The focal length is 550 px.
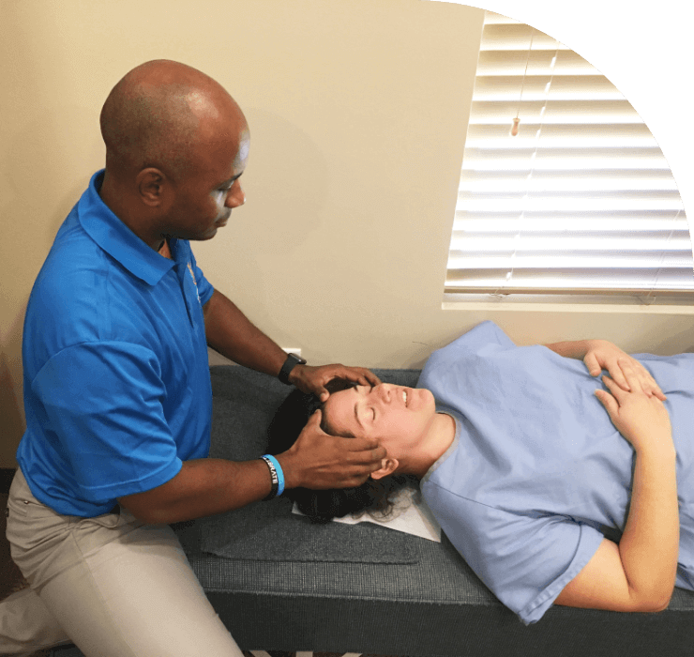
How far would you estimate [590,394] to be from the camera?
1.61m

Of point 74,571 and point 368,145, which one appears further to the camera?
point 368,145

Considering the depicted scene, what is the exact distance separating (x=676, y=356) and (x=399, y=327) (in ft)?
2.97

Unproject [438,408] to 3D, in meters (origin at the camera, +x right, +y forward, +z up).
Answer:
(0.29, 1.75, -0.26)

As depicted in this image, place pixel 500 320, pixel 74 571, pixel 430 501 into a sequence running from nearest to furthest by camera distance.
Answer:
1. pixel 74 571
2. pixel 430 501
3. pixel 500 320

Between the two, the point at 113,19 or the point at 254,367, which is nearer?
the point at 113,19

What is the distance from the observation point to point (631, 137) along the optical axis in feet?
5.47

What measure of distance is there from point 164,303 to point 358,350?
2.99 feet

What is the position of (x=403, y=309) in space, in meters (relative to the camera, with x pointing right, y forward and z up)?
(0.20, 1.91, 0.07)

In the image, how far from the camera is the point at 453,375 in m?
1.74

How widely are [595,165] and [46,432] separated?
1686mm

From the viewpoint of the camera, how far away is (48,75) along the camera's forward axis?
4.86ft

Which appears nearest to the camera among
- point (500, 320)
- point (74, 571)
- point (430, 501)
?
point (74, 571)

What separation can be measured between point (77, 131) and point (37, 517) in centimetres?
105

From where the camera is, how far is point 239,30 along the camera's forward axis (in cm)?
143

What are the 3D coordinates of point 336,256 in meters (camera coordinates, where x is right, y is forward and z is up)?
(-0.04, 1.79, 0.23)

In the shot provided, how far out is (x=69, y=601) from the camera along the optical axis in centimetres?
128

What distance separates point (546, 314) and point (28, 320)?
1587 millimetres

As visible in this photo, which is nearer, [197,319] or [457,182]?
[197,319]

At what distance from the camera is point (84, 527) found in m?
1.32

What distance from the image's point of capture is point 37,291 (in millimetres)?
1061

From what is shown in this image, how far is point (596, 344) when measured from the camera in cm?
174

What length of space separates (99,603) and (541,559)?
3.45 feet
